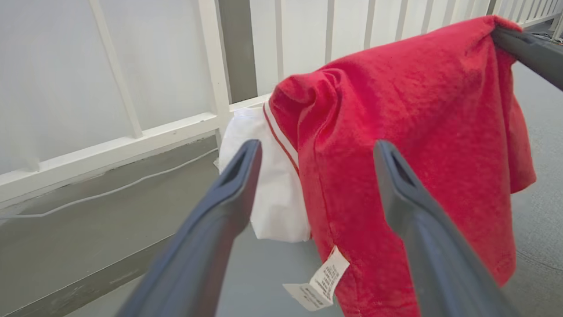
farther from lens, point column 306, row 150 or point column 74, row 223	point column 74, row 223
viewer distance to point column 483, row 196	18 cm
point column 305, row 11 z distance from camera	101 cm
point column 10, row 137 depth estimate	52 cm
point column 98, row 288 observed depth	64 cm
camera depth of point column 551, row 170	40 cm
